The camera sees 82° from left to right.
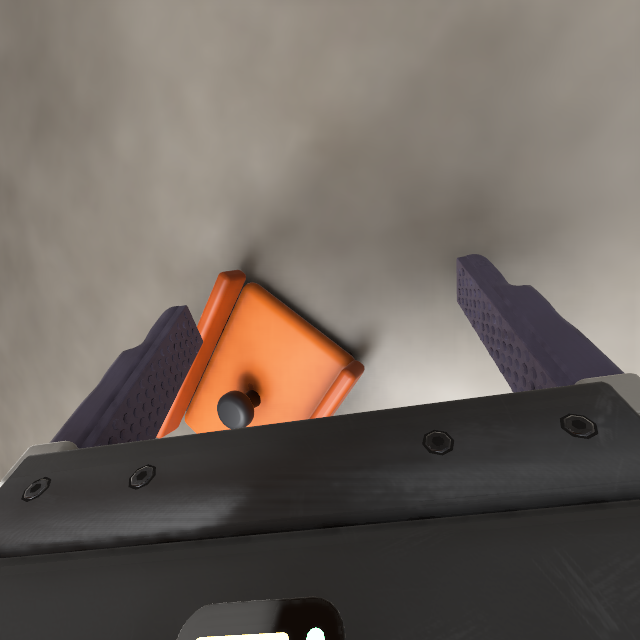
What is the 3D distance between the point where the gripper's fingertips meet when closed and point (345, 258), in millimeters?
46

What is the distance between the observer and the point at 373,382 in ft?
0.646

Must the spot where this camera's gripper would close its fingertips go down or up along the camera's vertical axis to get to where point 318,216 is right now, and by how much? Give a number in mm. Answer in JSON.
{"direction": "up", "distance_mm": 47}

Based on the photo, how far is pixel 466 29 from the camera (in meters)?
0.146

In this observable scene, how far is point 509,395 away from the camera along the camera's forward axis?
2.46 inches

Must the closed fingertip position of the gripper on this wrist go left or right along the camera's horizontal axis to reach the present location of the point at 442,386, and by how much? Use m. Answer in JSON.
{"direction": "right", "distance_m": 0.061}

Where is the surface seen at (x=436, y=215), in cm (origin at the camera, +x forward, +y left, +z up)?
(16.6, -5.3, 4.7)

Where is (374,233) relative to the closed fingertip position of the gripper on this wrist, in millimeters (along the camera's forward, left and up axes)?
(27, -27, 35)

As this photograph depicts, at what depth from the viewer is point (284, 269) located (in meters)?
0.206

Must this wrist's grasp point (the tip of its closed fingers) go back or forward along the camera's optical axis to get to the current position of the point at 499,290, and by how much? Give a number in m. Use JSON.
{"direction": "back", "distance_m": 0.039}

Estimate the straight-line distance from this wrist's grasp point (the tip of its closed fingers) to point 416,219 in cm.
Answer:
6.2

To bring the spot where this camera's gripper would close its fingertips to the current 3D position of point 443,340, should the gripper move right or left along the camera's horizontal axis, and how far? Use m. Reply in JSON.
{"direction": "right", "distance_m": 0.059}

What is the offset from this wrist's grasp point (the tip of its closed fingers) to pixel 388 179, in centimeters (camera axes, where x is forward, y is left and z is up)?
(1.9, -3.2, 5.9)

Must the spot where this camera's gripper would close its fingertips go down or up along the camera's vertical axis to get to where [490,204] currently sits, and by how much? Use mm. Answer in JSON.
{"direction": "up", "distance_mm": 42}

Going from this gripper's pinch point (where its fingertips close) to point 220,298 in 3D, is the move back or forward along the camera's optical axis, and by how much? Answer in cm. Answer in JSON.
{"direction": "forward", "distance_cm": 4.1}

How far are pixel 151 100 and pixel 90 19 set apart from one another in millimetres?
70

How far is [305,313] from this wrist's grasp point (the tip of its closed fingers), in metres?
0.055

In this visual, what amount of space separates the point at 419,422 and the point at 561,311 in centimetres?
12.6

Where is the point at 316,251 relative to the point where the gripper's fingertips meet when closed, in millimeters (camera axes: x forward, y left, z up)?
(43, 2, 29)

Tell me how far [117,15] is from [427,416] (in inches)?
11.47
